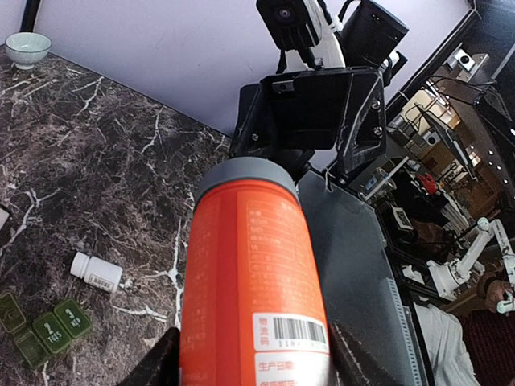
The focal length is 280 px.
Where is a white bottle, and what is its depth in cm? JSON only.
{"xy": [100, 273], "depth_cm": 27.1}
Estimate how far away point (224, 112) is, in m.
0.725
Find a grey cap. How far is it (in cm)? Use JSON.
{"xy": [244, 168], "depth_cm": 11.9}
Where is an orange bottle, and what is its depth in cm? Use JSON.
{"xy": [254, 323], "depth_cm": 6.9}
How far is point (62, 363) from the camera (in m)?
0.204
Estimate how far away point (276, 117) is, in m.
0.240
